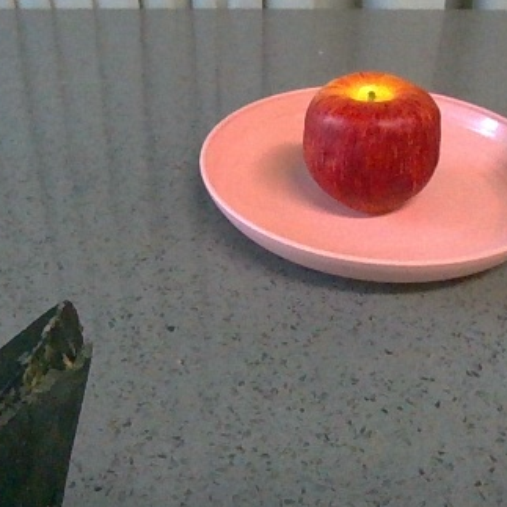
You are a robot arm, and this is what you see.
Q1. Which vertical line of a 3x3 composition grid lies farther from the apple: left or right?
A1. Left

Q2. Would the right arm have the shorter reach to the plate at pixel 495,193, if arms stood at the photo's left and right edges?
A2. Yes

Q3. Would turning the camera right reduce the error in centring the apple?
A3. Yes

